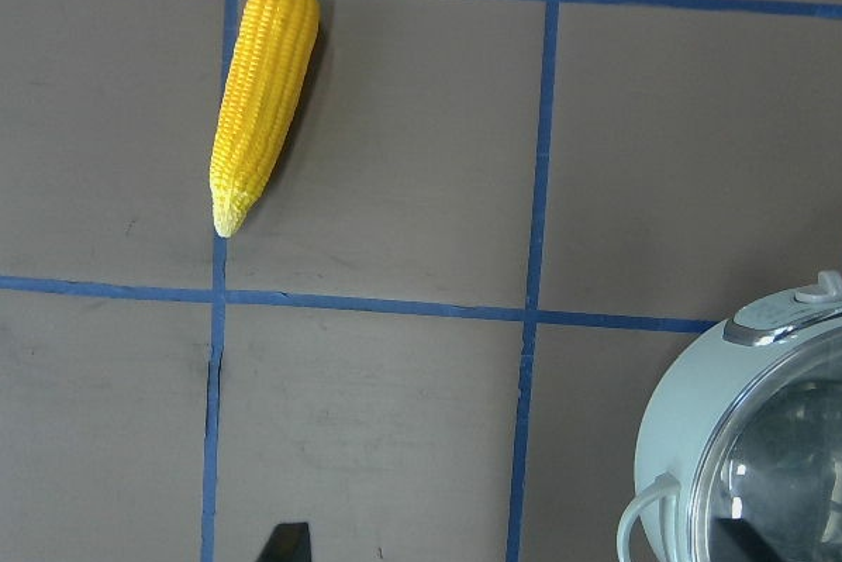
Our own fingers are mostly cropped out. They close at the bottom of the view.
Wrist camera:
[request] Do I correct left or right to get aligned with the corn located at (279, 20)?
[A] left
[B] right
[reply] [A]
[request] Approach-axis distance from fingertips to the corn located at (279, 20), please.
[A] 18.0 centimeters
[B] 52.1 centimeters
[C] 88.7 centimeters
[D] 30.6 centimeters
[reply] [D]
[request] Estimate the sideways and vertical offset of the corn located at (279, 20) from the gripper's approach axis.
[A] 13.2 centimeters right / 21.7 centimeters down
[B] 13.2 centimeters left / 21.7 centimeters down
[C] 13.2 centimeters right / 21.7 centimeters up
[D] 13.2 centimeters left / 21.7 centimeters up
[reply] [D]
